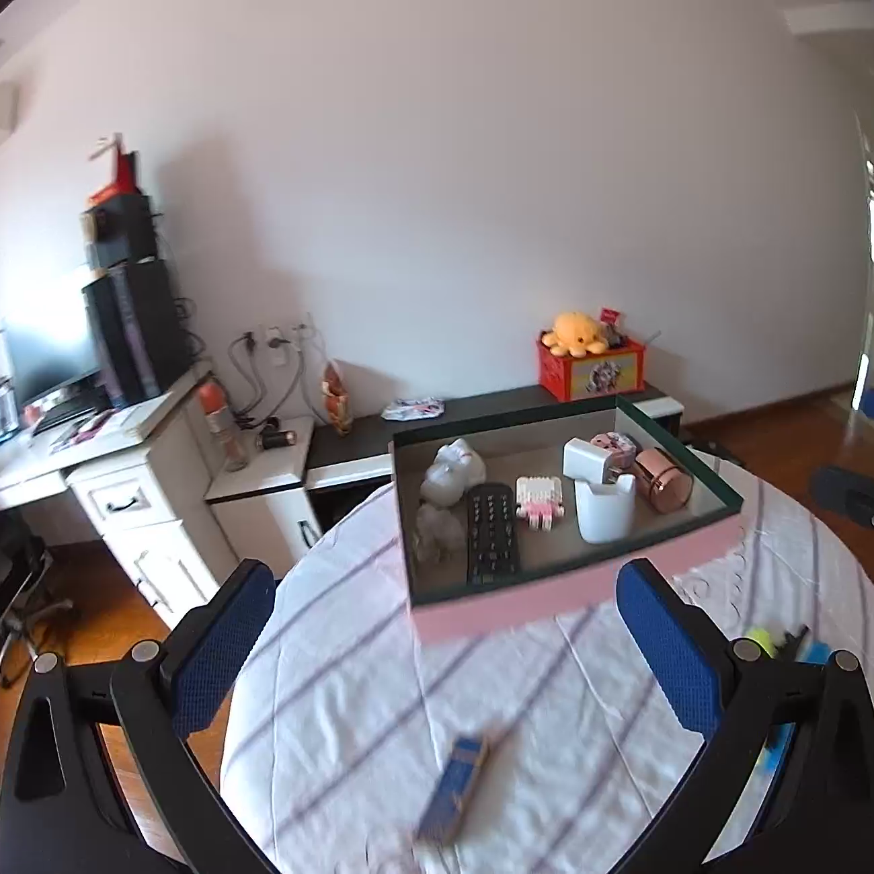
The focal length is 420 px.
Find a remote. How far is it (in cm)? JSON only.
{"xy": [491, 502], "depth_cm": 38.3}
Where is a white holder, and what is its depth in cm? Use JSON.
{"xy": [603, 508], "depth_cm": 32.0}
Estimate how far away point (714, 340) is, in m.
1.520
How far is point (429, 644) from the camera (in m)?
0.276
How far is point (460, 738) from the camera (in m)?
0.200
